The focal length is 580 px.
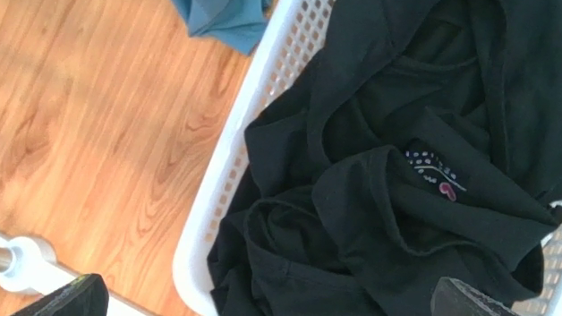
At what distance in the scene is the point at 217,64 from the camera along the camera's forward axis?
23.46 inches

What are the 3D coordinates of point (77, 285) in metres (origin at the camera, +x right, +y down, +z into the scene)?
(-0.046, 0.029, 0.128)

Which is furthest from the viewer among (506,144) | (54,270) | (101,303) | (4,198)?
(4,198)

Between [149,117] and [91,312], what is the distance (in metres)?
0.488

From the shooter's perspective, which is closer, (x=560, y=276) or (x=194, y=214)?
(x=560, y=276)

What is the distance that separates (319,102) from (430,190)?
8.6 cm

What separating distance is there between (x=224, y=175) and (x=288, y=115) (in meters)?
0.076

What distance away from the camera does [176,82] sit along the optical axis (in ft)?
1.985

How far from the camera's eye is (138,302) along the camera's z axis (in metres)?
0.552

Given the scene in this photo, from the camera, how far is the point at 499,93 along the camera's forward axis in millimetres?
327

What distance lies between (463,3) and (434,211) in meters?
0.122

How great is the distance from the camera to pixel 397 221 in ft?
1.117

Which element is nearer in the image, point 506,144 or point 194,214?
point 506,144

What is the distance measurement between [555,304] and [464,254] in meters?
0.069

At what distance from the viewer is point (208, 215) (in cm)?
44.7

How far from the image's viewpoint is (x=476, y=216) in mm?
326

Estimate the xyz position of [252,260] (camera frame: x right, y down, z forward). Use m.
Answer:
(-0.018, 0.066, 0.369)

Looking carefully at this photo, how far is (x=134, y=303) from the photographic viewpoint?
55.0cm

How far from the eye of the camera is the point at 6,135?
65.9cm

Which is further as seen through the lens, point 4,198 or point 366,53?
point 4,198

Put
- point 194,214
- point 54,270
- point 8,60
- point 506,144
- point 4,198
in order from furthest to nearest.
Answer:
point 8,60, point 4,198, point 54,270, point 194,214, point 506,144

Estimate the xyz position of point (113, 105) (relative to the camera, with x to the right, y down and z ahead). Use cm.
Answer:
(-17.9, -5.5, 62.3)

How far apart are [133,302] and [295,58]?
0.912 ft
